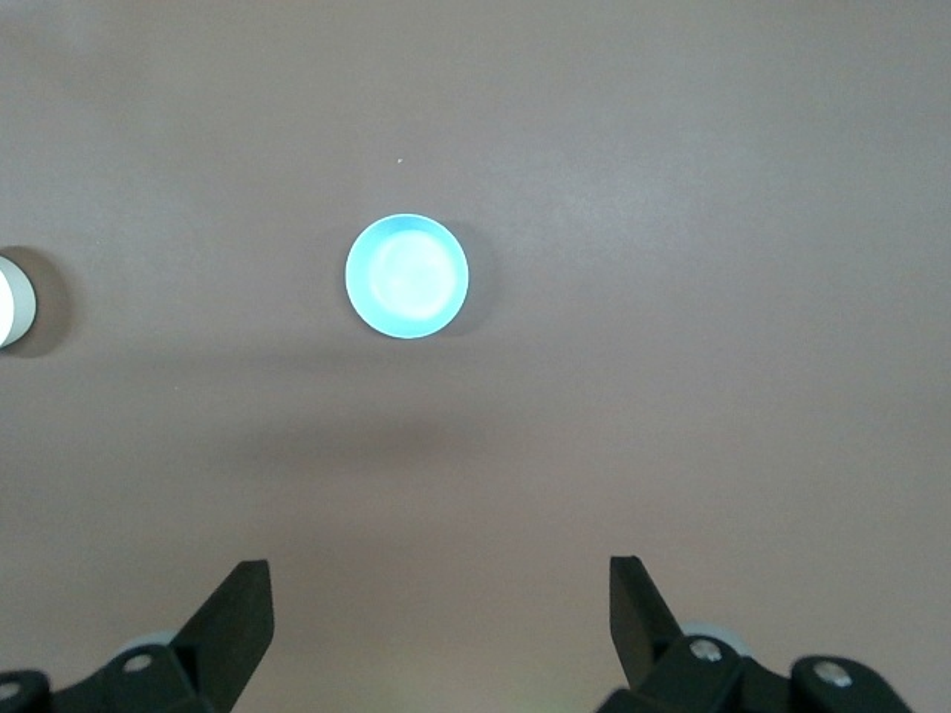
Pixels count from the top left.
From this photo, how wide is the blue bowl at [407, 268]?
12.1 cm
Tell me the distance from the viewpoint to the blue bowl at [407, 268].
59.5 cm
